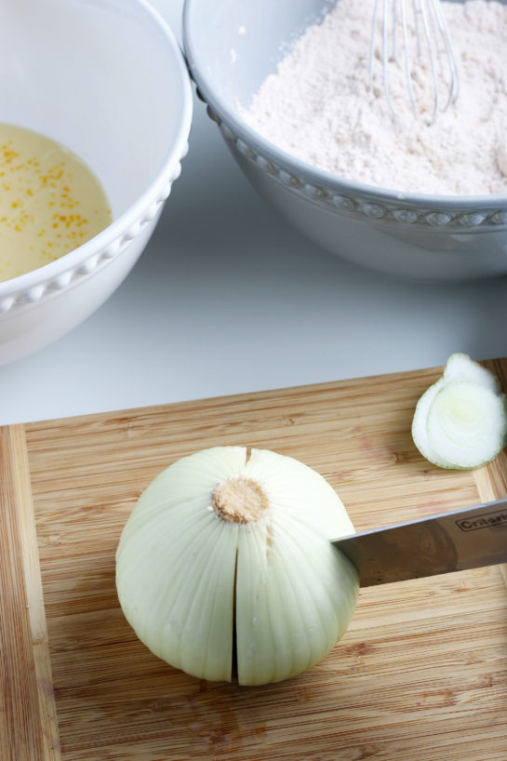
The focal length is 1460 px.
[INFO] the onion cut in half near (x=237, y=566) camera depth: 23.4 inches.
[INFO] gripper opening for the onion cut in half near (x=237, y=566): 3.9 inches.
